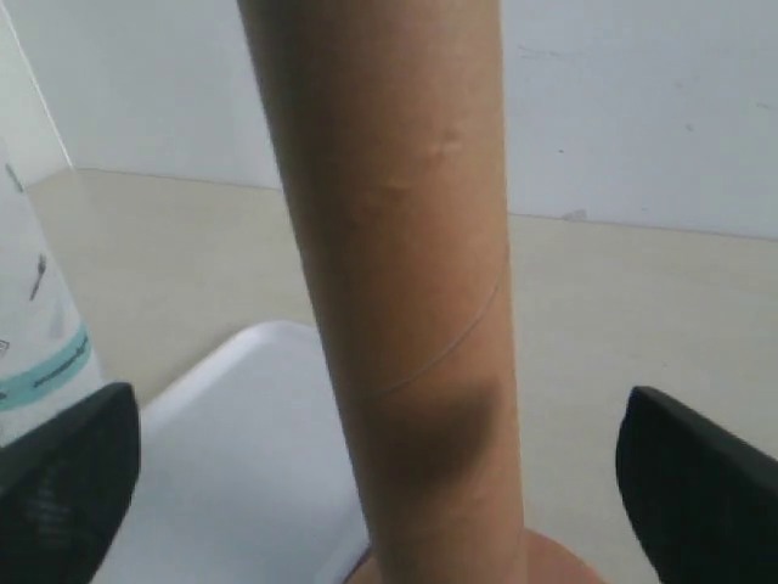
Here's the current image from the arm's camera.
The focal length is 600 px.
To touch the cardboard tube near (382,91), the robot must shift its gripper 0.0 in to the left, 2.5 in up and 0.1 in forward.
